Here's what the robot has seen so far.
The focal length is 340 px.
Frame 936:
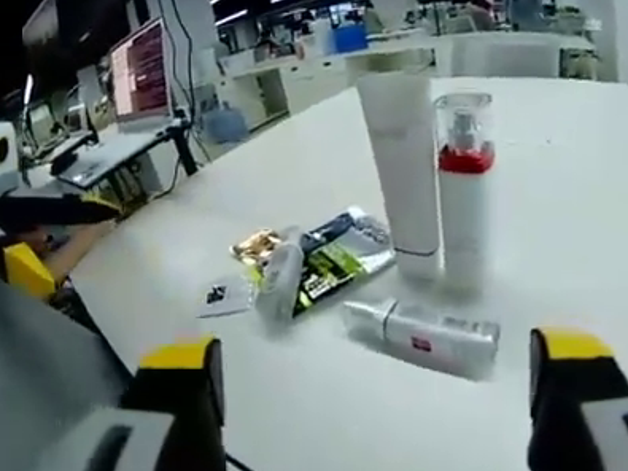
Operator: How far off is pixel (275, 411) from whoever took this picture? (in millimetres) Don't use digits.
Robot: Two hundred twenty-nine millimetres.
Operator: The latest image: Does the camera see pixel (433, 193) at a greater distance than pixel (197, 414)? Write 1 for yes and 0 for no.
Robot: 1
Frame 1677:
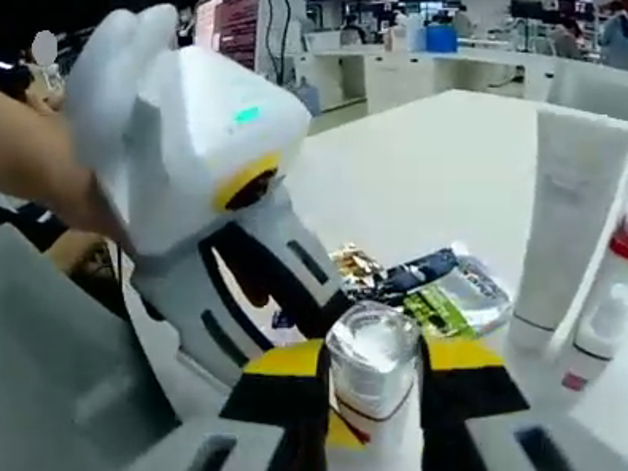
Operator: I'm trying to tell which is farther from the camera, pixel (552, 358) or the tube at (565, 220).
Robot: Pixel (552, 358).
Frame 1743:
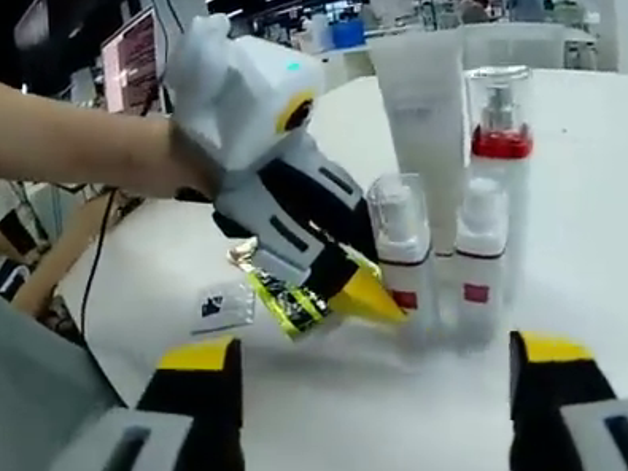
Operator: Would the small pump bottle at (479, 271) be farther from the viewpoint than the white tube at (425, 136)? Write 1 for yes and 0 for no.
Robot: 0
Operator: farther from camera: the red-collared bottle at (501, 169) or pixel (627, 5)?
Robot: Pixel (627, 5).
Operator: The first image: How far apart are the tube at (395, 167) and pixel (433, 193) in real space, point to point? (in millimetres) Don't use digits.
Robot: Thirty-six millimetres.
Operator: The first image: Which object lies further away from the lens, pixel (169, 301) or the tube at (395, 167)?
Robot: Pixel (169, 301).
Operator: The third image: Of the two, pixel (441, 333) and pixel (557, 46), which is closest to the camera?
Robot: Pixel (441, 333).
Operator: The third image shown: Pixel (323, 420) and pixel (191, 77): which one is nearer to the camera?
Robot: Pixel (191, 77).
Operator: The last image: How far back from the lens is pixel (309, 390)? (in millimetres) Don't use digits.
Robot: Two hundred twenty millimetres.
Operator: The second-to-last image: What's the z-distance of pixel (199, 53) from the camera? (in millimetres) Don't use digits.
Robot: Ninety-four millimetres.
